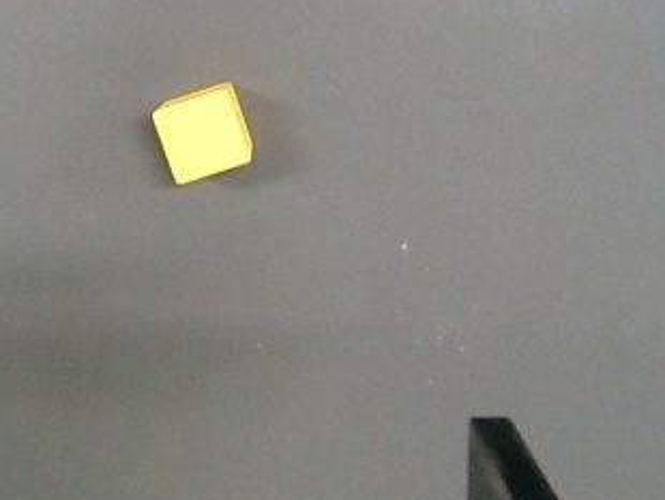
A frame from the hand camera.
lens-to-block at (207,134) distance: 20.2 inches
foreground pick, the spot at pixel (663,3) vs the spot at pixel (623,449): the spot at pixel (663,3)
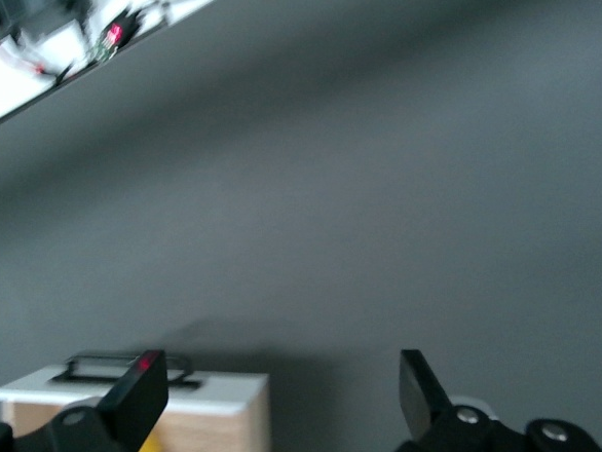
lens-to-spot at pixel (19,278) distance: 25.8 inches
